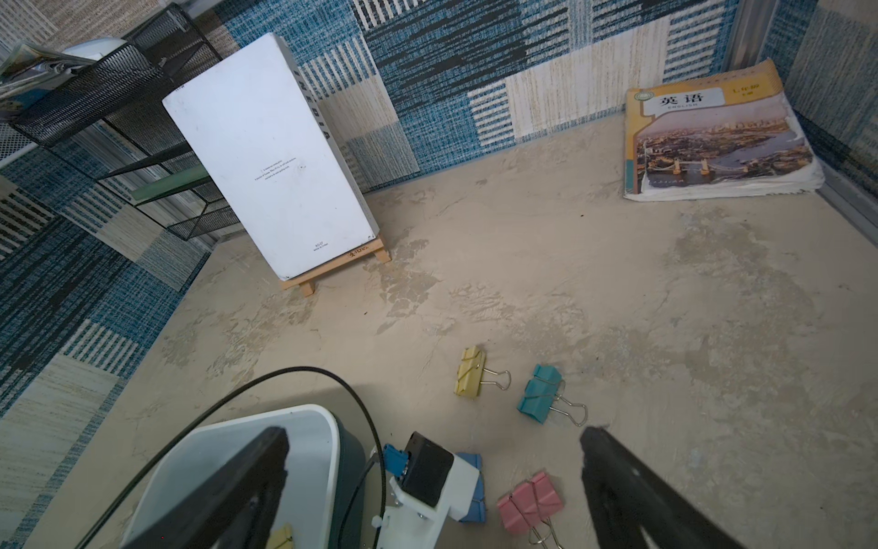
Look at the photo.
In the wrist camera image, does the gripper need to move up or down to point straight at the pink binder clip at (526, 508)?

Down

How far would my fingertips travel in a straight line to get to the yellow binder clip at (471, 368)? Say it as you would aloud.

Two hundred sixty-nine millimetres

The distance from the gripper fingertips to the teal binder clip at (544, 390) is what? Say it as you would aloud.

Two hundred fifty-six millimetres

How big is the sideways gap from the hand to the pink binder clip at (526, 508), and which way? Say it as you would aloud.

Right by eighty millimetres

